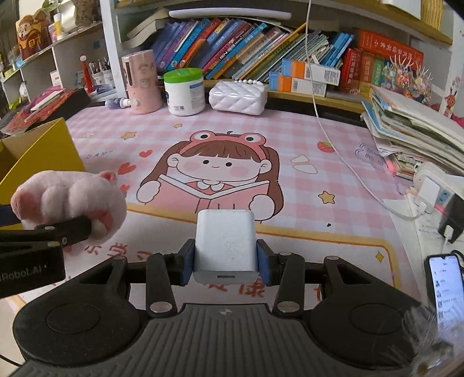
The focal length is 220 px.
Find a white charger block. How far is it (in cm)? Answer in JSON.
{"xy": [226, 258], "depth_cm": 12.4}
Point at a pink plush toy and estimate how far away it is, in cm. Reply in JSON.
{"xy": [50, 197], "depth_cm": 12.2}
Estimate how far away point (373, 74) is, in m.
0.452
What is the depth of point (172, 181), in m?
0.314
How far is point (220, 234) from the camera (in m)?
0.134
